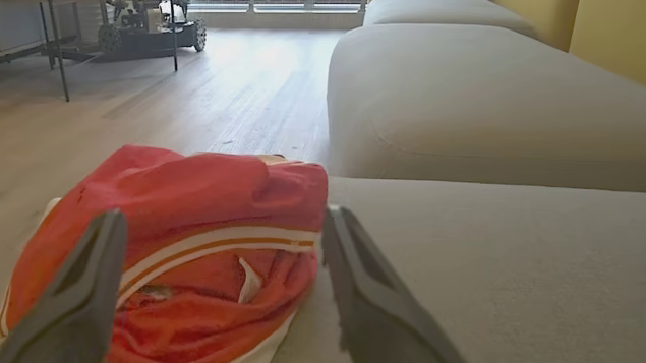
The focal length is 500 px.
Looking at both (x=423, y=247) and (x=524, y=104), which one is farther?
(x=524, y=104)

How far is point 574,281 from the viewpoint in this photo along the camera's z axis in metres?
0.388

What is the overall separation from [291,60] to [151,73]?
70.2 centimetres

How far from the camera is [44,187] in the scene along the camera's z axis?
1.204 metres

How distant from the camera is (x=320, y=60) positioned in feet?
8.182

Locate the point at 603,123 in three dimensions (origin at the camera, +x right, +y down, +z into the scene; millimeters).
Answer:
(397, -86, 800)

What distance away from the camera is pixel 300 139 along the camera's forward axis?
5.159 feet

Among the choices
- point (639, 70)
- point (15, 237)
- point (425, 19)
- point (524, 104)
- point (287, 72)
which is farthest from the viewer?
point (287, 72)

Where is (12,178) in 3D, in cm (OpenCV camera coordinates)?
(-85.1, -0.3, 124.7)

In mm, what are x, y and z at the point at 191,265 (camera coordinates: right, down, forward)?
(-81, 53, 305)

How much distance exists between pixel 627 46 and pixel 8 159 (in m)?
1.634

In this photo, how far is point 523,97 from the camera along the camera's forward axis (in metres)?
0.890

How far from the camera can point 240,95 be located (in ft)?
6.468

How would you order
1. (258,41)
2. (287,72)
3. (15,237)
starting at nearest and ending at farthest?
(15,237) < (287,72) < (258,41)

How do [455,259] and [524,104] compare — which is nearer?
[455,259]

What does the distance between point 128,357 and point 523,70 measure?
984 millimetres

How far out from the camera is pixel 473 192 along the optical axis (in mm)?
518

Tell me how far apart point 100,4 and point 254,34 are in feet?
3.271

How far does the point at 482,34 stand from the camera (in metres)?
1.426

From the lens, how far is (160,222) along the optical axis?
0.298 m

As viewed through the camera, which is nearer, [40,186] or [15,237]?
[15,237]

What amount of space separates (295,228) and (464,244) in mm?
156

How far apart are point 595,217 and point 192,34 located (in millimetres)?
2522
